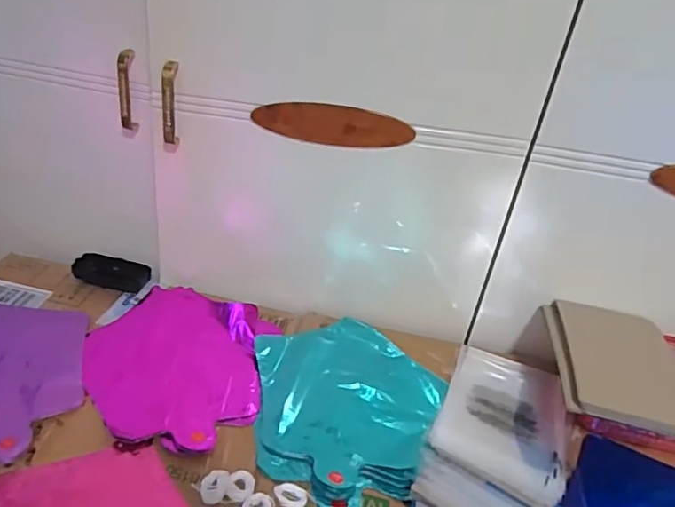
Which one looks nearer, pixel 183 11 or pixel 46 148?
pixel 183 11

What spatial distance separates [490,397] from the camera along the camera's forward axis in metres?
0.674

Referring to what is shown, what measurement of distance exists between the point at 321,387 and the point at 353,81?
0.404 meters

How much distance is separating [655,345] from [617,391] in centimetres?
10.5

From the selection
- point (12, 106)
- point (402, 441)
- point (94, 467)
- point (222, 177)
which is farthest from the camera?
point (12, 106)

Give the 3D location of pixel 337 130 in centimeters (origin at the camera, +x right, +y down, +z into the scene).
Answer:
(-0.2, -15.1, 64.7)

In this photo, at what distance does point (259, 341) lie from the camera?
0.690 meters

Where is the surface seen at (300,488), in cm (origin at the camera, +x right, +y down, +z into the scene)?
(-3.9, 22.6, 53.0)

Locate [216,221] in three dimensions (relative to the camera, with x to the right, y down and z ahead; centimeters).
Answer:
(-18.0, -4.8, 77.0)

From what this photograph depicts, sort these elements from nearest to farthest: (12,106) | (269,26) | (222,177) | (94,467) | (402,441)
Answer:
(94,467)
(402,441)
(269,26)
(222,177)
(12,106)

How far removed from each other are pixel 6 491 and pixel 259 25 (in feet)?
1.936

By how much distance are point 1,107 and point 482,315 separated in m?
1.018

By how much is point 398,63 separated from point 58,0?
0.856 metres

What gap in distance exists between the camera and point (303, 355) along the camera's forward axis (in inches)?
26.82

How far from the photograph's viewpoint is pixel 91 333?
2.186ft

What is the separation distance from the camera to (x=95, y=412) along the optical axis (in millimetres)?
567

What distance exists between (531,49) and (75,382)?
696 mm

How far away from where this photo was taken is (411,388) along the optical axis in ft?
2.217

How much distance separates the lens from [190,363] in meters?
0.641

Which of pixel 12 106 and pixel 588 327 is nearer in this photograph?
pixel 588 327

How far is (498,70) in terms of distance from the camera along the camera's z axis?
28.28 inches

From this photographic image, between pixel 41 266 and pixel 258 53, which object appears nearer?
pixel 258 53

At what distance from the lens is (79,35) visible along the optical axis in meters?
1.154
